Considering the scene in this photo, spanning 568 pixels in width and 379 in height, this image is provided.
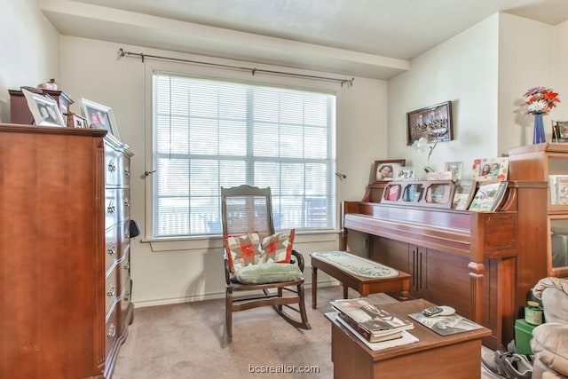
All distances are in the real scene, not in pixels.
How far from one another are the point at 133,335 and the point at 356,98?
328 centimetres

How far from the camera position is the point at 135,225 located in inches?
97.5

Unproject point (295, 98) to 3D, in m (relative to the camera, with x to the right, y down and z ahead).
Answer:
(0.13, -1.02, 3.35)

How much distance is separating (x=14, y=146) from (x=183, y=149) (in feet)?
5.10

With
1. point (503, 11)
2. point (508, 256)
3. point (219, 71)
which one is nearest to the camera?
point (508, 256)

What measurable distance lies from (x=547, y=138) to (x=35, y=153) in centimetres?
362

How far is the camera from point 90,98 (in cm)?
273

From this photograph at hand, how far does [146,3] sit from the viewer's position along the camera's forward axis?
2340mm

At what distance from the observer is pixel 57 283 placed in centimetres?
154

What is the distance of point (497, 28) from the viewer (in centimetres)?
243

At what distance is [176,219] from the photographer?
2.96 metres

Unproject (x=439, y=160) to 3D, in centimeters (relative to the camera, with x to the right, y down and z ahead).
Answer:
(157, -29, 301)

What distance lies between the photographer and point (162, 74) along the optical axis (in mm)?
2877

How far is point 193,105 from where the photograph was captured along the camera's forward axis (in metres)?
3.00

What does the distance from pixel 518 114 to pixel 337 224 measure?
197cm

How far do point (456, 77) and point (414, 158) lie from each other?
0.89 metres

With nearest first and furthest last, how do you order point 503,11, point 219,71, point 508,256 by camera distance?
point 508,256, point 503,11, point 219,71

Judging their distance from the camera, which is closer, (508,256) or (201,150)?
(508,256)

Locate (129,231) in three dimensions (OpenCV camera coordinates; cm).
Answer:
(-125, 34, 241)

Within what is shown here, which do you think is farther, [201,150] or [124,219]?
[201,150]

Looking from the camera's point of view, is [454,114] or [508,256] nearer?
[508,256]

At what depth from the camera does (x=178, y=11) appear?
243cm

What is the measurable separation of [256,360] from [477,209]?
6.22 feet
